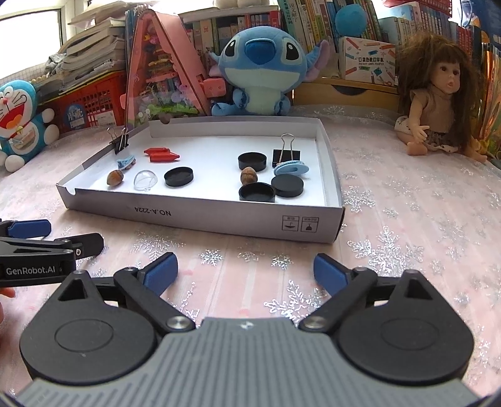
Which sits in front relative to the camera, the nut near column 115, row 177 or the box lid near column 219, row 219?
box lid
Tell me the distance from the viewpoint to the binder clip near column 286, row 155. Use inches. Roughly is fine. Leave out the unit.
11
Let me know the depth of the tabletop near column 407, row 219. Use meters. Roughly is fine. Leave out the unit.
0.19
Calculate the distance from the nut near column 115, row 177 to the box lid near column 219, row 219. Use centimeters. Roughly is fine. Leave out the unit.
17
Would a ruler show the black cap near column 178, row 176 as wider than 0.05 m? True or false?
false
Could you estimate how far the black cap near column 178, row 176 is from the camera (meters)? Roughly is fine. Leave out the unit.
0.26
